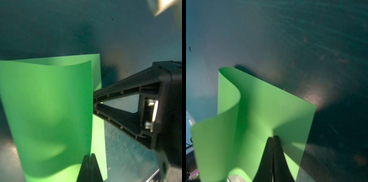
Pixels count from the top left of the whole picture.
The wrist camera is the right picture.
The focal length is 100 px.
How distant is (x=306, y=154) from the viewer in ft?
0.26

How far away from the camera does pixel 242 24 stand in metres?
0.08

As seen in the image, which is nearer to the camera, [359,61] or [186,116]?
[359,61]

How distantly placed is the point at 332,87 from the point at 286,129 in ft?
0.15

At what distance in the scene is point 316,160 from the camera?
0.08 metres

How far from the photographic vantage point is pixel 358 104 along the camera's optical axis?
0.05 meters

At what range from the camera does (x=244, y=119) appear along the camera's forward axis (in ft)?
0.40

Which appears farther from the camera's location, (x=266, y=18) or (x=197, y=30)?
(x=197, y=30)

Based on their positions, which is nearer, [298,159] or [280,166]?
[280,166]

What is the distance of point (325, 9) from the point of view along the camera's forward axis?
45 mm

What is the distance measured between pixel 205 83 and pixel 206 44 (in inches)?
3.15

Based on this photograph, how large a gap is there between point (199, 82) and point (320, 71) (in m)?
0.25

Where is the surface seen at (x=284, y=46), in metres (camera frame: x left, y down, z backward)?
(-0.005, -0.026, -0.063)

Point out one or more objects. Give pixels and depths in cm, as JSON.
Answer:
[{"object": "sheet", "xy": [258, 107], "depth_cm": 9.8}]

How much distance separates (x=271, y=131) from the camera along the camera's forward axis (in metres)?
0.10

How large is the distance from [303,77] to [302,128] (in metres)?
0.03

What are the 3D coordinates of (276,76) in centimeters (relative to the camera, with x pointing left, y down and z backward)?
(0.1, -1.0, -7.4)

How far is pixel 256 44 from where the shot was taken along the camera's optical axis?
0.250 feet
